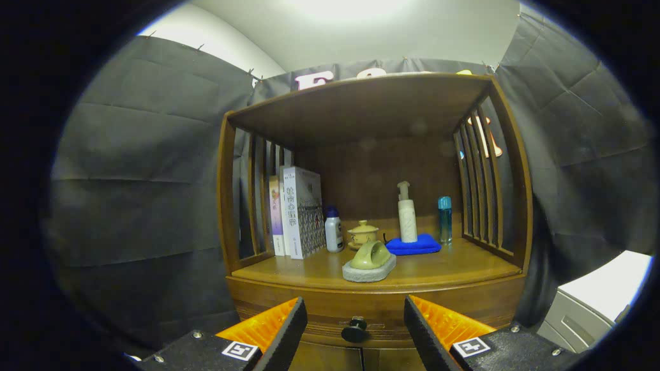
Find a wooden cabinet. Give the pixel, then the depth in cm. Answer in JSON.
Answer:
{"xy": [377, 292], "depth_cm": 25.5}

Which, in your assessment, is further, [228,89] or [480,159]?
[228,89]

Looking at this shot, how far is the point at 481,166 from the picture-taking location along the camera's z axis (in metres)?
0.371

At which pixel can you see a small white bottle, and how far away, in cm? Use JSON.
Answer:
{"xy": [334, 230], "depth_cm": 52.5}

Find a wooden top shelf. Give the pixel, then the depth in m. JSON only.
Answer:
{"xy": [365, 101], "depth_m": 0.399}

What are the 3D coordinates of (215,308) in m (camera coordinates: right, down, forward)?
(-0.594, 0.653, 0.740)

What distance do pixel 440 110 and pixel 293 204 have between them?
0.430 m

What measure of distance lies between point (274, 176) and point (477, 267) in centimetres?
52.2

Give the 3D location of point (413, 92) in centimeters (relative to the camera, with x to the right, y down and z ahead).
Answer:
(15.4, -21.4, 34.7)

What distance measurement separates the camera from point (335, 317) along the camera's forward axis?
10.44 inches

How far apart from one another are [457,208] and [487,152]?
0.258 metres

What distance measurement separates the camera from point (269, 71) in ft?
5.895

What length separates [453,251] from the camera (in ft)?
1.269

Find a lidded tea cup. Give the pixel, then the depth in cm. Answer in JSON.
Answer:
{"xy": [363, 234], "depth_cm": 50.6}

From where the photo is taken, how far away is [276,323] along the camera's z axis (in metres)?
0.097

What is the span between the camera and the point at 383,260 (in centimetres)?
32.0

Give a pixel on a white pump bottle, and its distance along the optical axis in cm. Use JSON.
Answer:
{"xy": [407, 214], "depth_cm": 51.6}

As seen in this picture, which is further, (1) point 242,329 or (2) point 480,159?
(2) point 480,159

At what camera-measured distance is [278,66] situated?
1.978 meters

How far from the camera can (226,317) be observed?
0.761m

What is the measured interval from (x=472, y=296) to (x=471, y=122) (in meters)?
0.434

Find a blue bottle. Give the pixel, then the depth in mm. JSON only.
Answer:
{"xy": [445, 219], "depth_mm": 475}

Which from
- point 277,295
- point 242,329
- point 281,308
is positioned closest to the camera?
point 242,329
